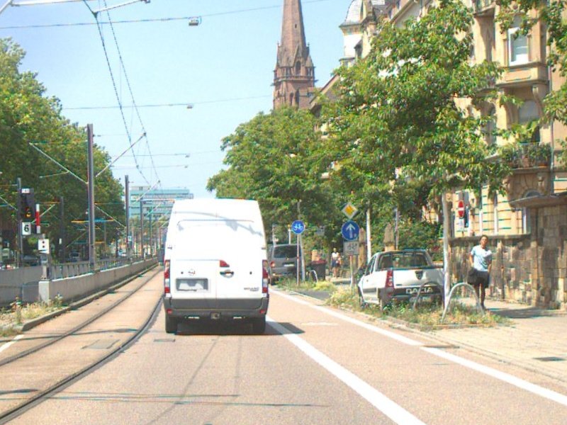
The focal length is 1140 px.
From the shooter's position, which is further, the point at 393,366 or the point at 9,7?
the point at 9,7

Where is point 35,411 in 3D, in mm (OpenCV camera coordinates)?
(-2404, 1843, 10946)

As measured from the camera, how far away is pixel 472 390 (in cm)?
1317

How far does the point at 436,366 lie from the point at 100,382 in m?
4.92

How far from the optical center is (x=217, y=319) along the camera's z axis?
21.1 metres

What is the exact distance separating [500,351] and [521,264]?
1309cm

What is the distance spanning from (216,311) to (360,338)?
271cm

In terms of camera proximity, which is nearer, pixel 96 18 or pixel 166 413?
pixel 166 413

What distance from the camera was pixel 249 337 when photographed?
21.6 m

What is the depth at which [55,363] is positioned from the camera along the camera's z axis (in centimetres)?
1632

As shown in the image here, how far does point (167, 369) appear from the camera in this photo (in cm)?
1533

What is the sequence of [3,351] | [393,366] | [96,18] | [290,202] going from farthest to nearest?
[290,202], [96,18], [3,351], [393,366]

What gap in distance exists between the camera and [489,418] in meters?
10.8

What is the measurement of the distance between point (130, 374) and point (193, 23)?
30.1 meters

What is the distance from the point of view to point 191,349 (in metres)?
18.7

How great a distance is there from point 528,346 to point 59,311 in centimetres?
1597

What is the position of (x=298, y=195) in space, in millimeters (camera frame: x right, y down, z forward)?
(684, -767, 54201)

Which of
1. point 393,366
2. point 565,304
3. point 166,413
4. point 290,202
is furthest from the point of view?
point 290,202

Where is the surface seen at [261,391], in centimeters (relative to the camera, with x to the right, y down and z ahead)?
(-25, 192, 1286)

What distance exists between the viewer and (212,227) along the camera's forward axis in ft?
69.9

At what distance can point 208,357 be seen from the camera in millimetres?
17247

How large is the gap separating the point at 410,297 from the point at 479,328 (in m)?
4.69

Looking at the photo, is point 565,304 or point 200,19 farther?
point 200,19
